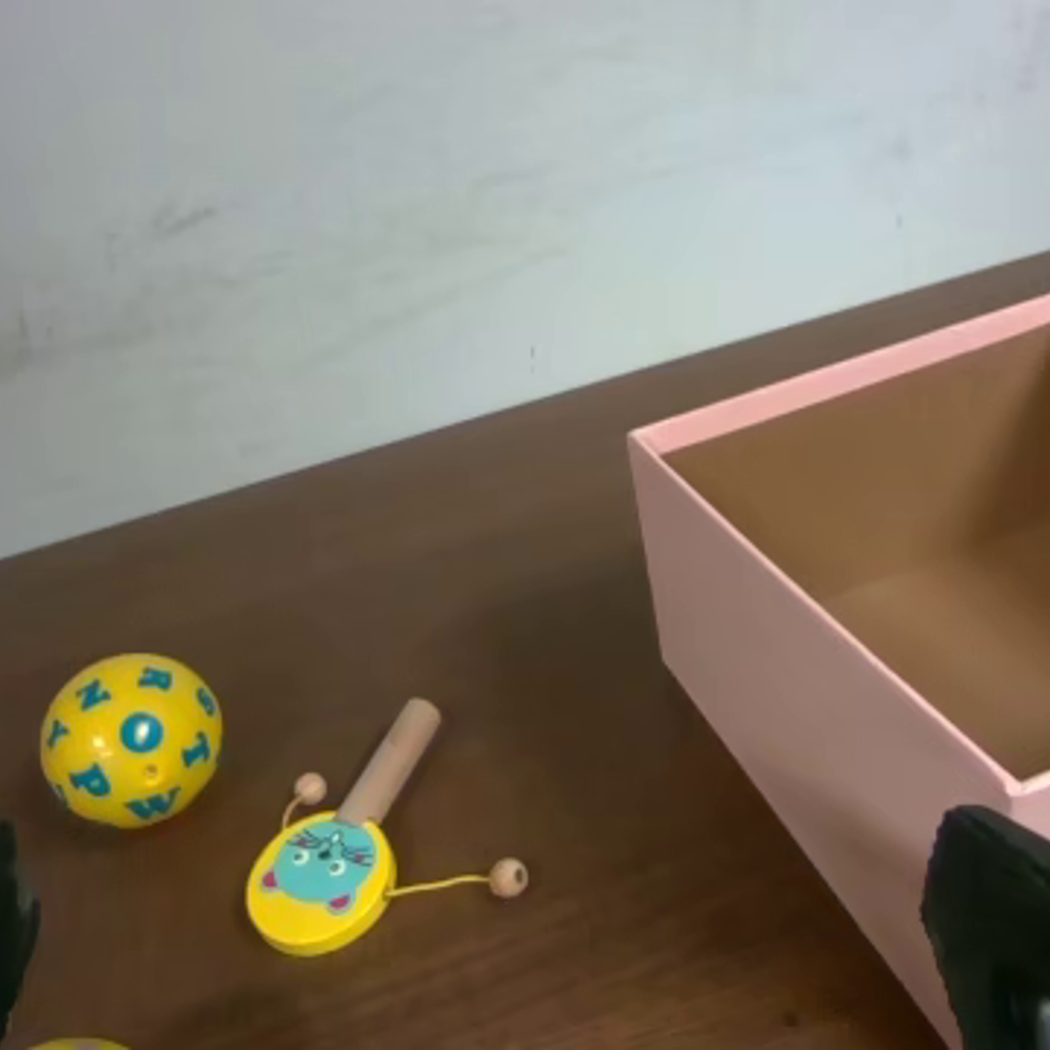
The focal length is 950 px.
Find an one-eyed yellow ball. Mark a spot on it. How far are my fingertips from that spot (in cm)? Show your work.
Where the fingertips would meet: pixel (477, 863), depth ≈ 9.5 cm
One-eyed yellow ball: pixel (129, 745), depth ≈ 32.7 cm
Forward = object depth - fingertip depth = 32.7 - 9.5 = 23.2 cm
Right of the fingertips ≈ -12.3 cm
Down from the fingertips ≈ 4.2 cm
Straight-line distance = √(forward² + right² + down²) = √(23.2² + (-12.3)² + 4.2²) = 26.6 cm
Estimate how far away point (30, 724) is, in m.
0.441
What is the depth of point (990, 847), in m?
0.085
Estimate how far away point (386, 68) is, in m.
0.531
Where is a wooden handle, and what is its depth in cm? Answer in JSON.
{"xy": [389, 768], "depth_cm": 34.3}
